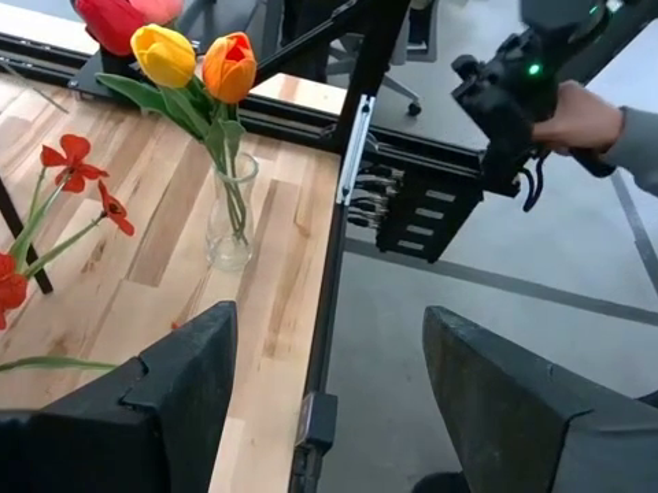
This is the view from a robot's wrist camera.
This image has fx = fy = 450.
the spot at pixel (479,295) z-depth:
178.0 cm
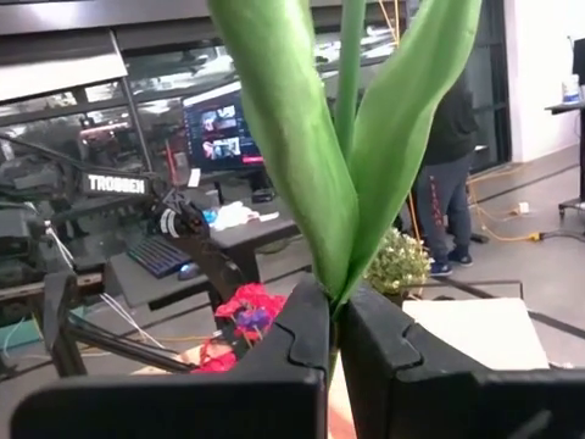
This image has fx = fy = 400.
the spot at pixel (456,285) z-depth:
272.4 cm
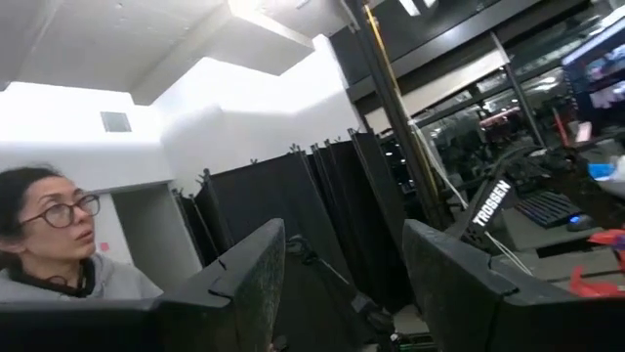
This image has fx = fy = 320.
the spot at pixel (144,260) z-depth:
310.9 cm
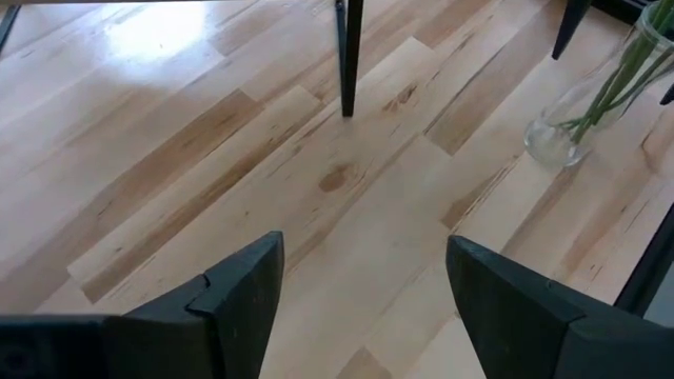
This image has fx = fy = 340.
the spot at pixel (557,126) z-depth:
35.8 cm
